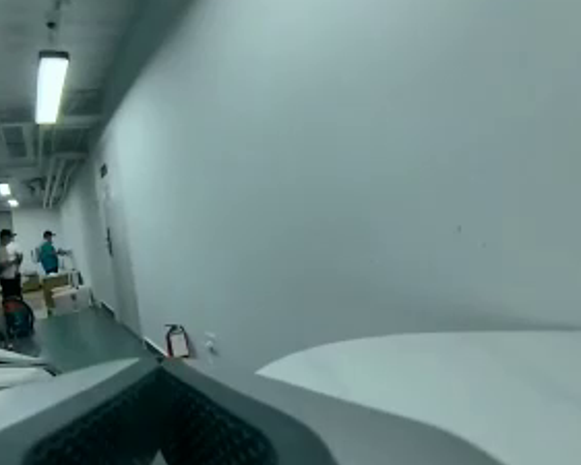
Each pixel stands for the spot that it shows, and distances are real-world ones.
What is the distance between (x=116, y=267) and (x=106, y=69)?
2.012 metres

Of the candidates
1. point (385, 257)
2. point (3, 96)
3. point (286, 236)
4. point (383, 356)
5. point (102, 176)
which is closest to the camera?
point (383, 356)

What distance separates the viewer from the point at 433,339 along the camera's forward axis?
683 mm

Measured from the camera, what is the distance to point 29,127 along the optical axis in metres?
2.370

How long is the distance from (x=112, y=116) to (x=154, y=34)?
1.102 metres

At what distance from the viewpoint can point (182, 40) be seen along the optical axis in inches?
54.14

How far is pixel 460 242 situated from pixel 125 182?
238.7 cm

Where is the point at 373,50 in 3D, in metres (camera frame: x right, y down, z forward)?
(0.240, -0.461, 0.780)

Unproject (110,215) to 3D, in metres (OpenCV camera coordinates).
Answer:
(-1.779, -0.155, 2.766)

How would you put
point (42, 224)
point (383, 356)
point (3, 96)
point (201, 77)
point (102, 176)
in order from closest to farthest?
1. point (383, 356)
2. point (201, 77)
3. point (3, 96)
4. point (102, 176)
5. point (42, 224)

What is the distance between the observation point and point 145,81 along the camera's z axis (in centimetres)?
174.5

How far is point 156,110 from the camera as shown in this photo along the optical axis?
1713mm

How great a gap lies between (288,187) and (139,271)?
5.977ft

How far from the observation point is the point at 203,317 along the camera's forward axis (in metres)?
1.673

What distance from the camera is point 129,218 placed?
2361 mm

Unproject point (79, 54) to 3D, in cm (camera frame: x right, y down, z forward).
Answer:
(-156.0, -143.8, 183.7)

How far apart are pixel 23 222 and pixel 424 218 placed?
5.097m

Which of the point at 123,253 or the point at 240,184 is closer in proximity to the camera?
the point at 240,184

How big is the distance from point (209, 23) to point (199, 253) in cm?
113.7

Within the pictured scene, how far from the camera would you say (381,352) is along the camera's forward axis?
664mm

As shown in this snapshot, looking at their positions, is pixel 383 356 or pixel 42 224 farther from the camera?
pixel 42 224

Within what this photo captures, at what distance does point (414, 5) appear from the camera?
672 millimetres

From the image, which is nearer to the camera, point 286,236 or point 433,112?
point 433,112
